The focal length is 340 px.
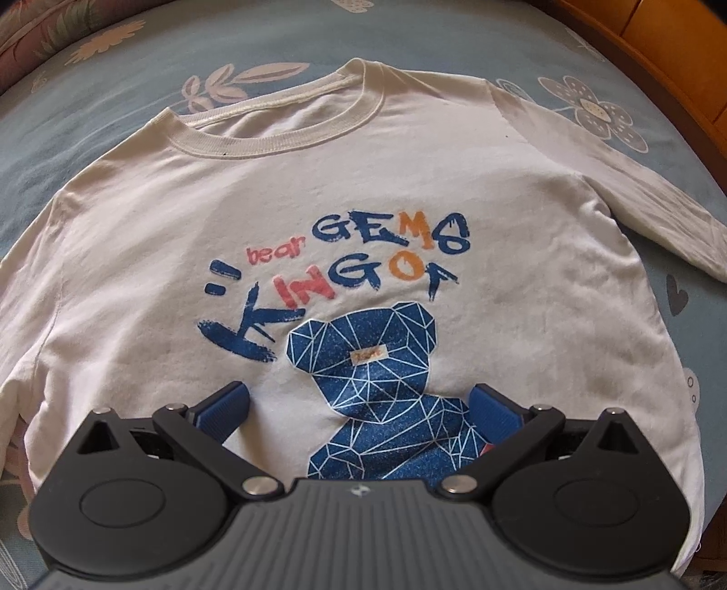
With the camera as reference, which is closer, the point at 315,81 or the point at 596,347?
the point at 596,347

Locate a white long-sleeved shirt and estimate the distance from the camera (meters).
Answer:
(346, 190), 0.185 meters

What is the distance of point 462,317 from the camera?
0.162 meters

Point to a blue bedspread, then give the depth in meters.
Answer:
(136, 77), 0.238 meters

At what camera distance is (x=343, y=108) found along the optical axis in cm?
21.7

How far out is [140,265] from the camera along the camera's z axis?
6.23 inches

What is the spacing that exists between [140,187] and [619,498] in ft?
0.866

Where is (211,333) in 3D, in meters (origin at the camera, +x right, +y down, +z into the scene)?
(-0.071, 0.013, 0.150)

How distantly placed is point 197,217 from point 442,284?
5.48 inches

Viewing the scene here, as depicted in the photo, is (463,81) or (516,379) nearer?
(516,379)

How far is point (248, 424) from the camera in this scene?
0.137 meters

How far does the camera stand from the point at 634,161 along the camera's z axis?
24.8cm

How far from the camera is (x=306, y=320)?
156 mm

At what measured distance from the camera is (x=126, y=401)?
0.131 metres

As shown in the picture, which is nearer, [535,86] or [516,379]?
[516,379]

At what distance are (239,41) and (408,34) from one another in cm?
18.9

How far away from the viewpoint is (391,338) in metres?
0.157

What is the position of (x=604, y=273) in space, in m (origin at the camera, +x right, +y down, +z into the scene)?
(0.163, -0.022, 0.184)

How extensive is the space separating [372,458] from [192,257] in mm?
134
